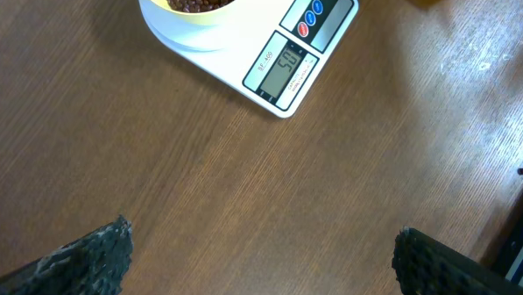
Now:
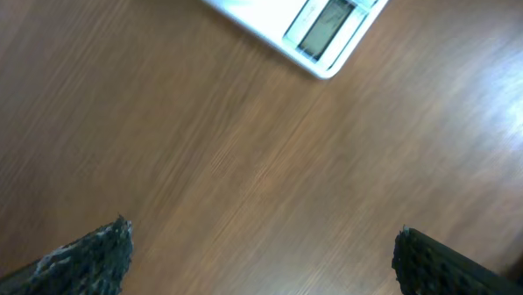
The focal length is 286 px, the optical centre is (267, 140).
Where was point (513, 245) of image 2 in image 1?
hidden
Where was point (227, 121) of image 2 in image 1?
[192, 162]
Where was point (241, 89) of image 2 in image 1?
[205, 130]
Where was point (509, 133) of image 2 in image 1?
[448, 162]
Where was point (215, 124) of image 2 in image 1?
[180, 165]
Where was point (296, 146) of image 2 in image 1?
[260, 183]
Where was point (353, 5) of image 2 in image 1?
[305, 52]
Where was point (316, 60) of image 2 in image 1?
[275, 101]
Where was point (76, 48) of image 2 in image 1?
[37, 94]
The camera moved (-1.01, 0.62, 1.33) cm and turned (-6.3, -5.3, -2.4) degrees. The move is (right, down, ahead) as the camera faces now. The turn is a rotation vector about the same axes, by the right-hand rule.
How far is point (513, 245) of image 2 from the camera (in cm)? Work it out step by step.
Same point in image 1: hidden, so can't triangulate
Depth by eye ≈ 27.2 cm
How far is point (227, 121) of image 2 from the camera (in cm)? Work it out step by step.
Same point in image 1: (192, 162)
Lens distortion: small
Corrected for the turn = (192, 162) rotated by (6.3, 5.3, 2.4) degrees = (220, 128)
Parallax in x = 220 - 227 = -7 px, too small to triangulate
Depth by eye ≈ 30.3 cm
